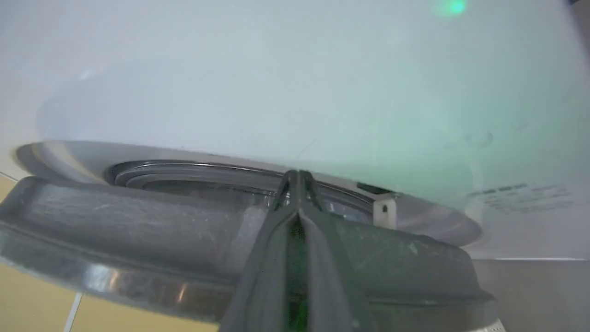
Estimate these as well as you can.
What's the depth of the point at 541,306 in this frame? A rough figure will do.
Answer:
It's roughly 34 cm from the lens.
